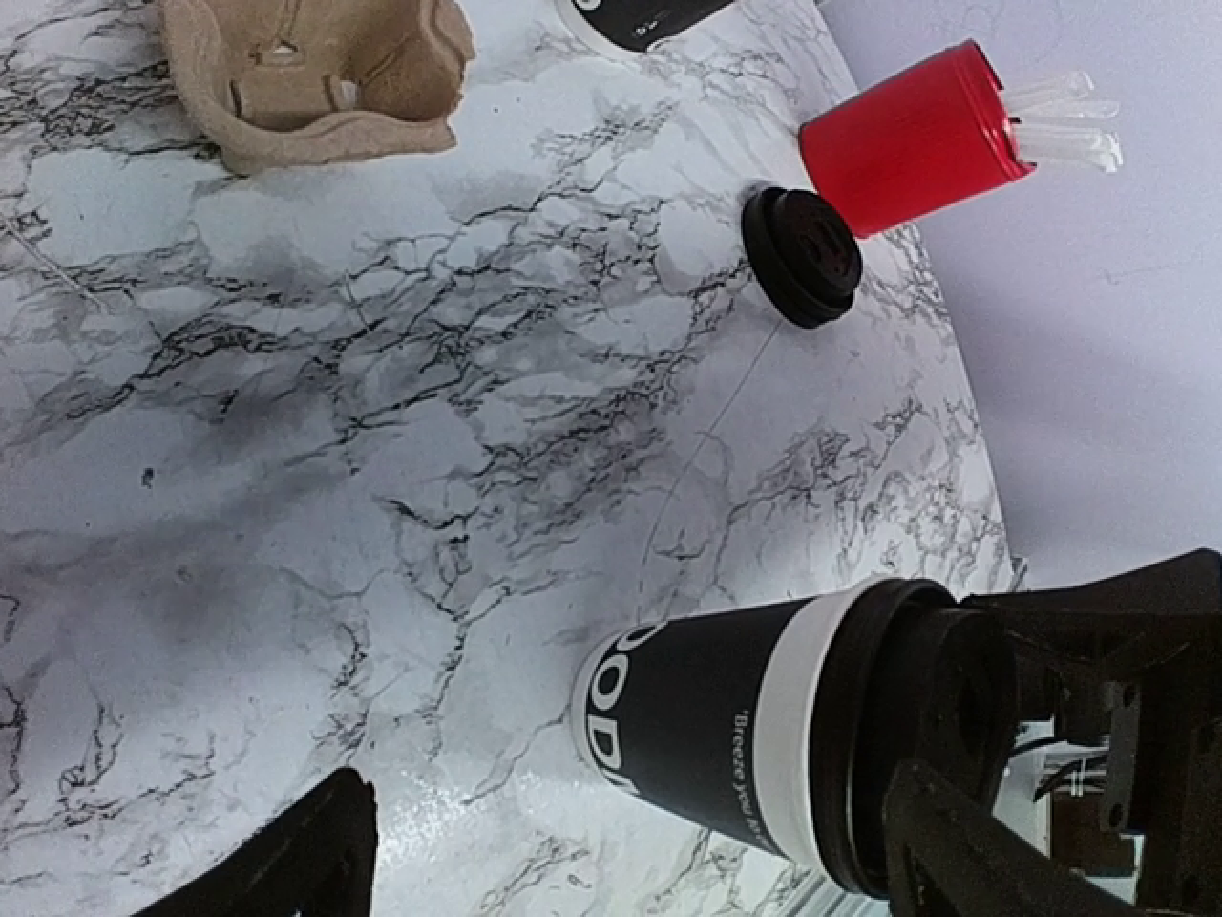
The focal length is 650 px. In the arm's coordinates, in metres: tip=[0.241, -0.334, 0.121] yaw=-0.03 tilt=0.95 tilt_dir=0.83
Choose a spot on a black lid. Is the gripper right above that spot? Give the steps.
Black lid: at (804, 253)
Where the gripper would land: (379, 717)
Error right in the image ~ 0.206 m
Error up in the image ~ 0.225 m
Image right, in the arm's axes = (cos(yaw), sin(yaw)) = (cos(-0.03), sin(-0.03)) = (1.000, -0.030)
Image up, in the arm's axes = (-sin(yaw), cos(yaw)) = (0.030, 1.000)
Move = error right * image right + error up * image up = 0.206 * (1.000, -0.030) + 0.225 * (0.030, 1.000) = (0.213, 0.219) m
Target = tip + move = (0.241, -0.334) + (0.213, 0.219) = (0.454, -0.115) m
Length of the move = sqrt(0.213**2 + 0.219**2) = 0.305 m
Lined up (within 0.02 m)? 0.305 >= 0.02, so no
